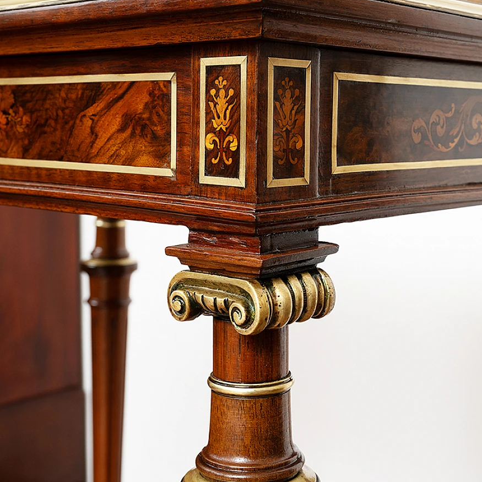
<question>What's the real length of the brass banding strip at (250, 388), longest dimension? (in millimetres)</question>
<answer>61 mm</answer>
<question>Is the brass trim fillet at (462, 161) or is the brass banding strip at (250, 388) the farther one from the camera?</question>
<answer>The brass trim fillet</answer>
